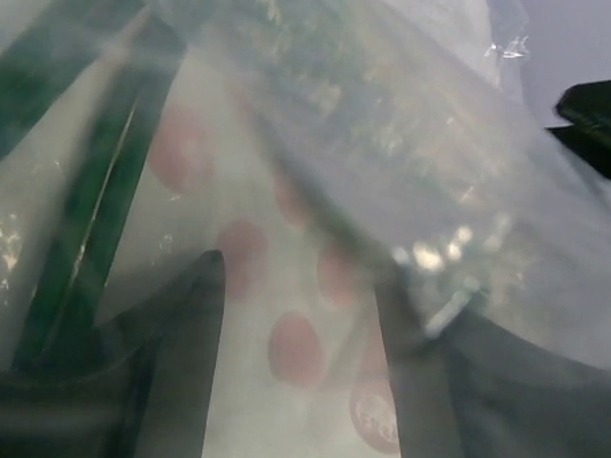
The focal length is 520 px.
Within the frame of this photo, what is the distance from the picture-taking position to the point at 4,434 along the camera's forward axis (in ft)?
0.161

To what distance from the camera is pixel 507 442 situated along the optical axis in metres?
0.060

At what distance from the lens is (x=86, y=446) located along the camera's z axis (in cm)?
6.2

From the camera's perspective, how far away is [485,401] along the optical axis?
0.067 metres

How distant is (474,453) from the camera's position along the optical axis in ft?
0.229

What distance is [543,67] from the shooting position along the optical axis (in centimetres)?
55.9

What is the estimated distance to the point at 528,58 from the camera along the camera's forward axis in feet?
1.838
